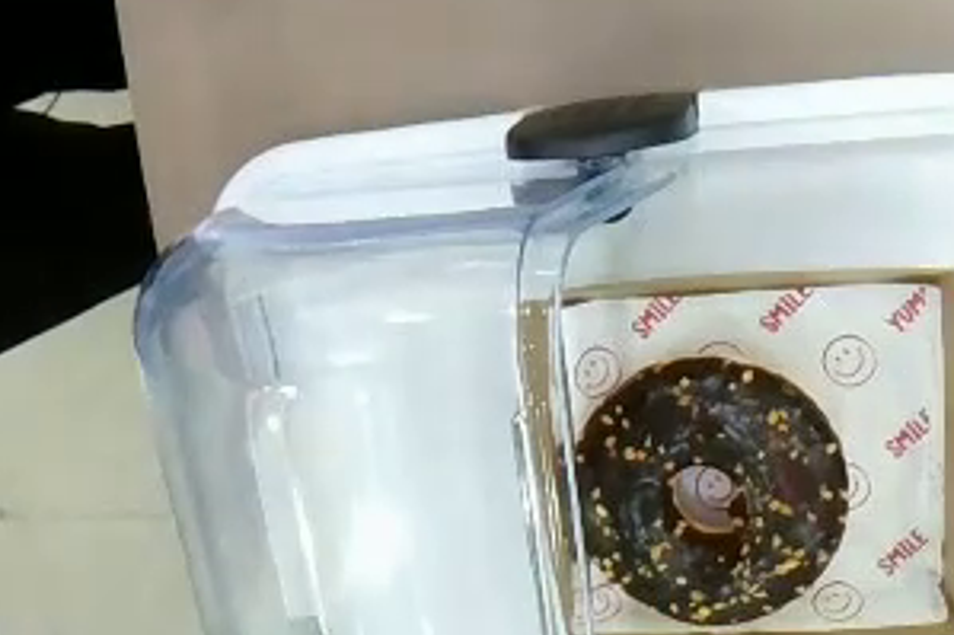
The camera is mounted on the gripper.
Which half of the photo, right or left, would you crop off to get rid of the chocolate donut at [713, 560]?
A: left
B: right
B

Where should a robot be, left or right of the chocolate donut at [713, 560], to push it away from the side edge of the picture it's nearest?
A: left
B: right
B

